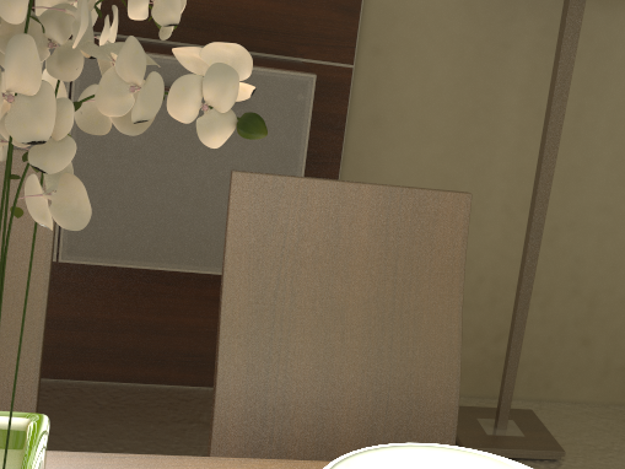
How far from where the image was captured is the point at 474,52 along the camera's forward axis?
3.31 metres

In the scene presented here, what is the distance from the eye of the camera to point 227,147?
9.51 feet

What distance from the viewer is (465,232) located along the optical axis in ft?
5.24

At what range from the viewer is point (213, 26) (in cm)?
315

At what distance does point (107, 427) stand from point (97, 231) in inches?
22.2

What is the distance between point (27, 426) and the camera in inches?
24.3

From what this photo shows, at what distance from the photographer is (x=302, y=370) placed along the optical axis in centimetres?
154

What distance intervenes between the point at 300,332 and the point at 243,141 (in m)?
1.42

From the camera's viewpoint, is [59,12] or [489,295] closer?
[59,12]

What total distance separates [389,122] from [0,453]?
9.11 ft

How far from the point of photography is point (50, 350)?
3.33 meters

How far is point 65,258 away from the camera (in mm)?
2918

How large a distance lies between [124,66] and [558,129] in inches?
106

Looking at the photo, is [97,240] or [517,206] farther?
[517,206]

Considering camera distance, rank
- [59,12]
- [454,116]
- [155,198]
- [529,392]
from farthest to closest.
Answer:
[529,392] > [454,116] > [155,198] > [59,12]

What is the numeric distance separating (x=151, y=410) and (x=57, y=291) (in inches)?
17.7

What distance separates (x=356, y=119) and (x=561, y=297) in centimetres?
92

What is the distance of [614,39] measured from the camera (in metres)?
3.35

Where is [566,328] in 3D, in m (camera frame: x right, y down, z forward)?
(0.85, 0.31, 3.58)

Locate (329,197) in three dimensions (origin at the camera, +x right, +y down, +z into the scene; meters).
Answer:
(0.03, -0.05, 1.55)

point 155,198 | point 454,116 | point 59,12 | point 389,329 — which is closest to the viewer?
point 59,12

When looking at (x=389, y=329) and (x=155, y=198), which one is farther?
(x=155, y=198)

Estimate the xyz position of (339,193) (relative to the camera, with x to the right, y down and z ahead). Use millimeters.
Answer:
(39, -59, 1557)
